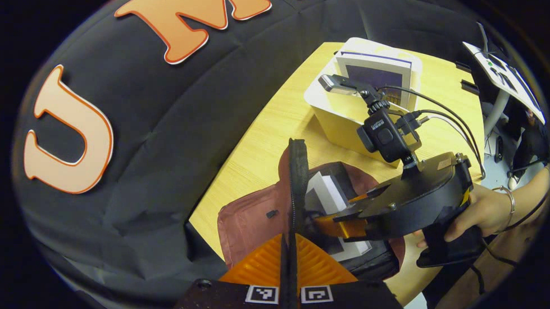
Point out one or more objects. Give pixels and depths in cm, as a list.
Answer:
- schoolbag (249, 224): 37.3 cm

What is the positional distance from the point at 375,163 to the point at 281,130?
325 mm

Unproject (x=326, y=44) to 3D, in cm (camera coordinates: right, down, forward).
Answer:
(25.9, -66.7, 75.6)

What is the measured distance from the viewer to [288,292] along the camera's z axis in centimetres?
6.2

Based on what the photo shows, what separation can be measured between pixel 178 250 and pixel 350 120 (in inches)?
25.57

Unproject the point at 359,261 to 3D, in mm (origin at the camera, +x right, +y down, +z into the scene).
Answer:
(181, 262, 292)

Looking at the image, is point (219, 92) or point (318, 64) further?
point (318, 64)

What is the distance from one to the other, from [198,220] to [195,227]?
0.039 metres

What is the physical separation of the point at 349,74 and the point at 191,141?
44.4cm

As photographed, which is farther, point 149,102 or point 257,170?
point 257,170

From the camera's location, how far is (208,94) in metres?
0.429

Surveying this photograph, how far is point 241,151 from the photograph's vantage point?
633 millimetres

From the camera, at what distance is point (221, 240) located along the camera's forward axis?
370 millimetres

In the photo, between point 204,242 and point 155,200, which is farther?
point 204,242

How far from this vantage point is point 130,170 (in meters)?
0.335

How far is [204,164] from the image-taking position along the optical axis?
53.9cm

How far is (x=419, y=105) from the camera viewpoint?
1.383ft

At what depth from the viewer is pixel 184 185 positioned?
503mm
